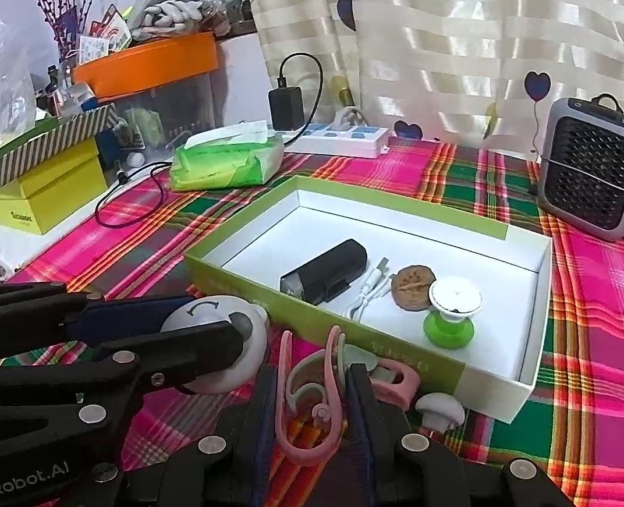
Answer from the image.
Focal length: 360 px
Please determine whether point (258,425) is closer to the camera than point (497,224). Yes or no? yes
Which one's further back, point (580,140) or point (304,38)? point (304,38)
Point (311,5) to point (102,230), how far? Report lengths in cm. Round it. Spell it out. forty-four centimetres
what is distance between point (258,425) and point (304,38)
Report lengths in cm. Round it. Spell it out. fifty-seven centimetres
